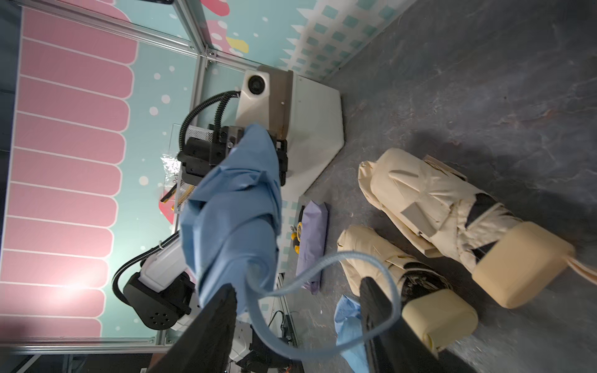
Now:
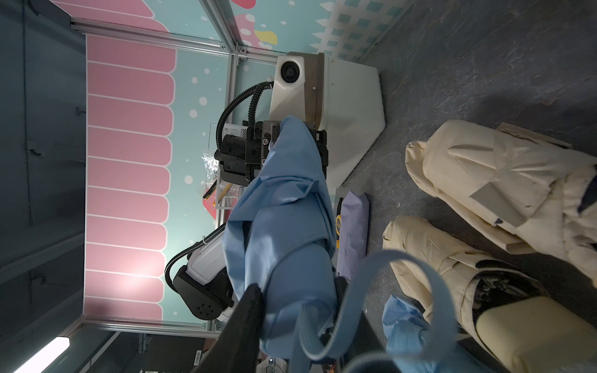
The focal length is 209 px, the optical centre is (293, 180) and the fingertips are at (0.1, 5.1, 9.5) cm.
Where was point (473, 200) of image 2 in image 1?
[403, 215]
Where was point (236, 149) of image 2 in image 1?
[200, 152]
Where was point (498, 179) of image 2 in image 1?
[420, 200]
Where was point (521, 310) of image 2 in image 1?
[432, 299]
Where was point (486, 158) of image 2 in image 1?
[413, 183]
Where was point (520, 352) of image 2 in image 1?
[428, 331]
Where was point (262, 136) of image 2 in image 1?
[228, 139]
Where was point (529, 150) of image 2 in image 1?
[440, 179]
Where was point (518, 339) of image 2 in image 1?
[427, 322]
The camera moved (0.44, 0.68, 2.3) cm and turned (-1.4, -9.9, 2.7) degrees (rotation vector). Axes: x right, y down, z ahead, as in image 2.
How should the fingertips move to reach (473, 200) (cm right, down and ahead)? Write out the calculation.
In image 1: (403, 215)
Lens distortion: small
Corrected for the turn = (403, 215) rotated by (1.4, 9.9, -2.7) degrees = (455, 207)
Disparity in x = 455 - 473 = -18 px
Pixels from centre = 455 - 293 = 162 px
Depth = (focal length · move right - pixels from centre · move ahead) / disparity = (209 · 0.44 - 162 · 2.3) / (-18) = (91.96 - 372.6) / (-18) = -280.64 / (-18) = 15.6 cm
Right of the camera = (x - centre x) · depth / focal length = (473 - 293) · 15.6 / 209 = 13.4 cm
Down from the camera = (y - centre y) · depth / focal length = (200 - 180) · 15.6 / 209 = 1.5 cm
From the fingertips = (right, down, depth) - fingertips = (13.4, 1.5, 15.6) - (0.1, 5.1, 9.5) = (13.3, -3.6, 6.1) cm
Is that point where the fingertips would close? no
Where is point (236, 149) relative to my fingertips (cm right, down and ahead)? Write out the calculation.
In image 1: (200, 152)
Lens distortion: small
Corrected for the turn = (200, 152) rotated by (1.4, 9.9, -2.7) degrees = (239, 152)
Disparity in x = 239 - 236 = 3 px, too small to triangulate
Estimated depth ≈ 31.9 cm
Right of the camera ≈ -8.7 cm
Down from the camera ≈ -4.4 cm
From the fingertips = (right, down, depth) - fingertips = (-8.7, -4.4, 31.9) - (0.1, 5.1, 9.5) = (-8.8, -9.5, 22.4) cm
Is that point where the fingertips would close? no
